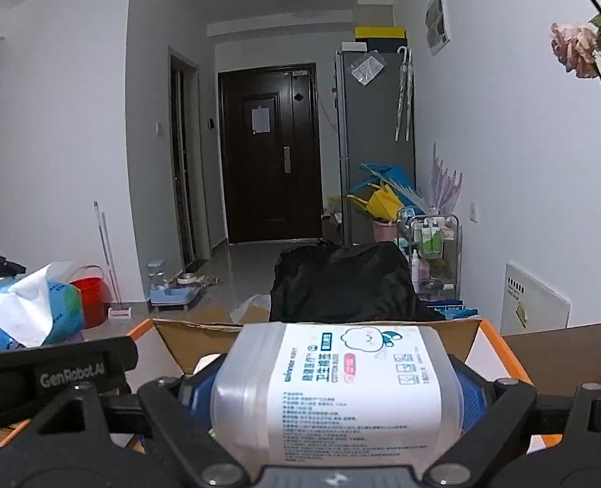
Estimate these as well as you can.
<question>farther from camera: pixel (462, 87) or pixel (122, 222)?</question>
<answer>Pixel (122, 222).</answer>
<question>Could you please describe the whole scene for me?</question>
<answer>A black gripper is holding a translucent plastic tub with a white printed label above an open cardboard box. Behind it are a black bag-like item, a rolling rack of bottles and a tall grey cabinet or fridge with things on top. A dark door stands at the far end of the white-walled room.</answer>
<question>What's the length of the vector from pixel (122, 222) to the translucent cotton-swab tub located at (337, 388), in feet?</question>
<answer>Around 9.0 feet.</answer>
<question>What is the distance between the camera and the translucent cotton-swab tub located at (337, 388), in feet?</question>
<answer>Close to 0.3 feet.</answer>
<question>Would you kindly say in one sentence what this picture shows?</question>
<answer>It shows a black gripper holding a labelled translucent tub over an open cardboard box inside a home.</answer>
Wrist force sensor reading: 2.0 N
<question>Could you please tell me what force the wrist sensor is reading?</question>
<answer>2.0 N</answer>
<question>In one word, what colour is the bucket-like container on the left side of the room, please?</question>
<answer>Red</answer>
